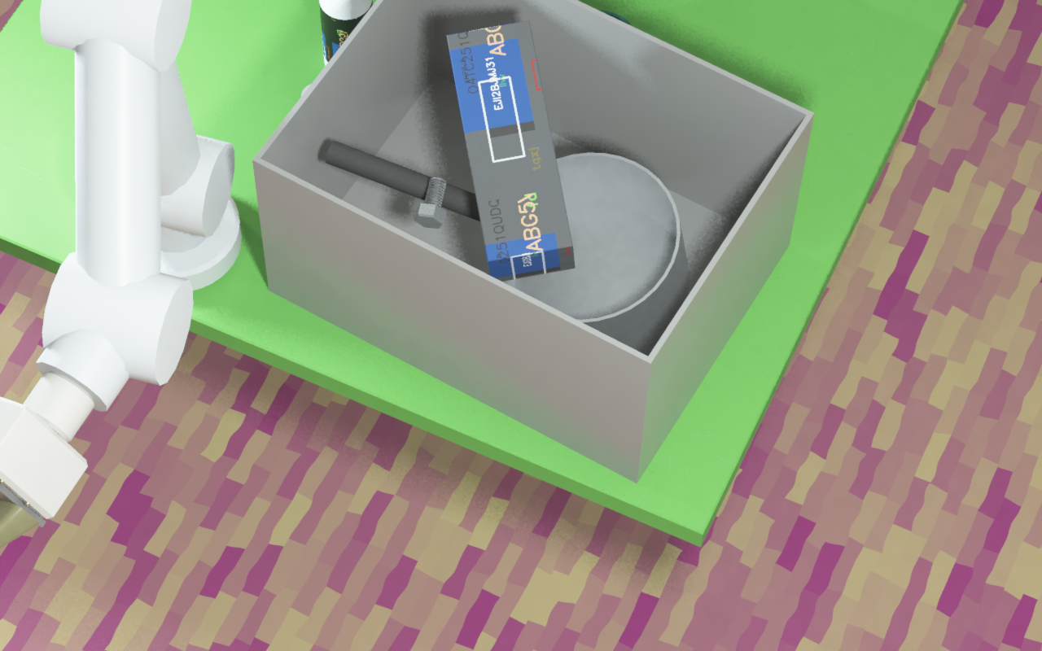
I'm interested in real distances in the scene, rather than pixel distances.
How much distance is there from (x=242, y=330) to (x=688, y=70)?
48.4 cm

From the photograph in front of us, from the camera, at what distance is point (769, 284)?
254.2cm

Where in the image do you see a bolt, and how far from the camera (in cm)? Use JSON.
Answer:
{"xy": [432, 205], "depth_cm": 237.5}

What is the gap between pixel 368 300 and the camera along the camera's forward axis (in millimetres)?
2434

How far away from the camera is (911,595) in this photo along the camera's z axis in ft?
10.31

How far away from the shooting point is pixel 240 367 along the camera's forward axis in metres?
3.29

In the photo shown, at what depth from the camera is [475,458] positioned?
3227 mm

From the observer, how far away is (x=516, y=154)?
233.8cm

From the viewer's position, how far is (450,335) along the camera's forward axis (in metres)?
2.40

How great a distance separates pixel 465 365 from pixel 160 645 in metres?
0.83

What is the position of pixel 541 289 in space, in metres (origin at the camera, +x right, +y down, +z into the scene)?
(0.019, -0.033, 2.458)

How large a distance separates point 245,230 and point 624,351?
0.48 meters

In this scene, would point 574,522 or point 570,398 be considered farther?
point 574,522

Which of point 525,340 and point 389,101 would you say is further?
point 389,101

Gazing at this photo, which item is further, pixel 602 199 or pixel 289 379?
pixel 289 379

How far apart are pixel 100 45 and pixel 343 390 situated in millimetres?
479

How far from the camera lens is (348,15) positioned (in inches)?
101.04

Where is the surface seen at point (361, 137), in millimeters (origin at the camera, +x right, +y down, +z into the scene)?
(-153, -180, 2547)
